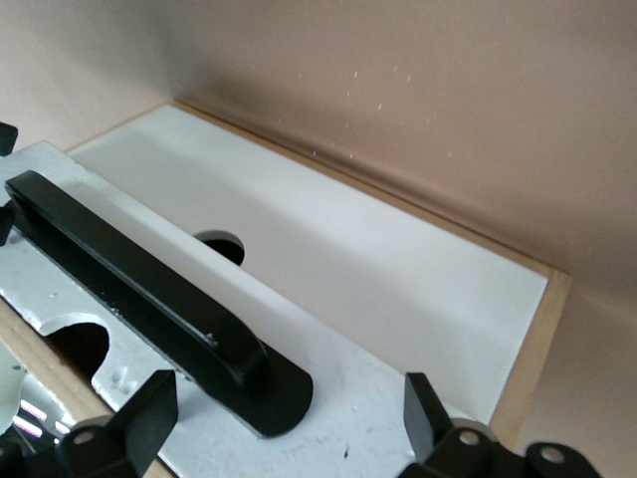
the spot at (x=330, y=282) depth value - 0.21 m.
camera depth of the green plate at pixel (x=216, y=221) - Not found.
distance camera to the white panel at pixel (x=378, y=259) - 0.22 m.
camera-to-spot at (x=539, y=261) distance - 0.22 m.
